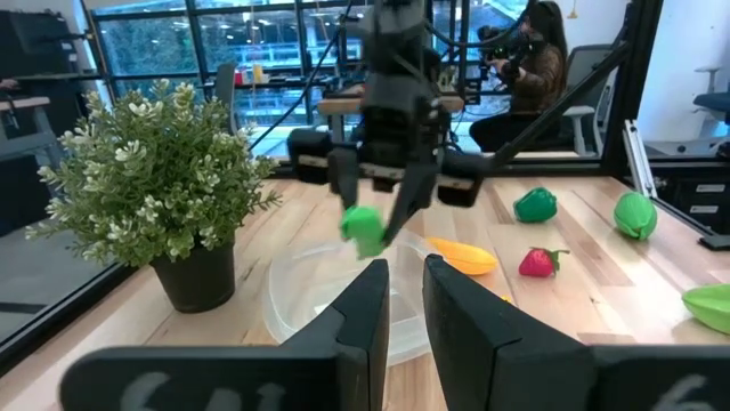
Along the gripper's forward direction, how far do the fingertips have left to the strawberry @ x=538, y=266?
Around 26.9 centimetres.
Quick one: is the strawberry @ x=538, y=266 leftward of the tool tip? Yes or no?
No.
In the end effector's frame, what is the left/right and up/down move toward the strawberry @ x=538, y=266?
Right 17.9 centimetres, down 14.5 centimetres.
